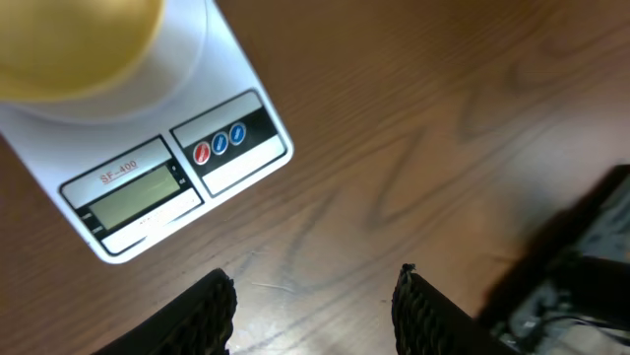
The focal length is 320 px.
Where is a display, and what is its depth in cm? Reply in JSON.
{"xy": [156, 185], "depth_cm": 21.2}
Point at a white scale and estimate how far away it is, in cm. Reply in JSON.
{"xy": [141, 154], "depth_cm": 20.7}
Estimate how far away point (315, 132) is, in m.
0.274
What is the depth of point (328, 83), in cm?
27.9
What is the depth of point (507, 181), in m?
0.355
